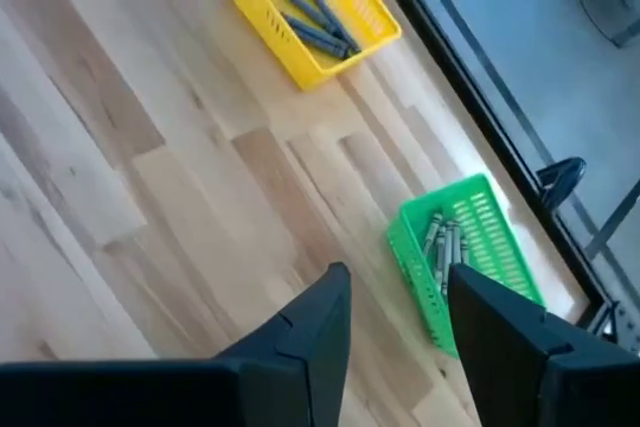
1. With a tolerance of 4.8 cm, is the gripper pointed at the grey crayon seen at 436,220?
no
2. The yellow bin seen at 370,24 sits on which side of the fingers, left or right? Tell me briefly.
The yellow bin is positioned to the gripper's left.
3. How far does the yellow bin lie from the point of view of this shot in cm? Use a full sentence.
The yellow bin has a depth from the camera of 39.1 cm.
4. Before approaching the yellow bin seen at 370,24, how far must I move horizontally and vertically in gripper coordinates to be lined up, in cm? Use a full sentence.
It's 1.0 cm left and 9.9 cm up in the gripper's frame.
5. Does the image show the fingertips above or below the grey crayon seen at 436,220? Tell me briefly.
The fingertips appear below the grey crayon seen at 436,220 in the image.
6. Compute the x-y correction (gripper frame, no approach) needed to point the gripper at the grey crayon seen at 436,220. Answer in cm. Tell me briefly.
It's 5.9 cm right and 9.0 cm down.
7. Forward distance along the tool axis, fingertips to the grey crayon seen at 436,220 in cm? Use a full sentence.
The approach depth from the fingertips to the grey crayon seen at 436,220 is about 27.5 cm.
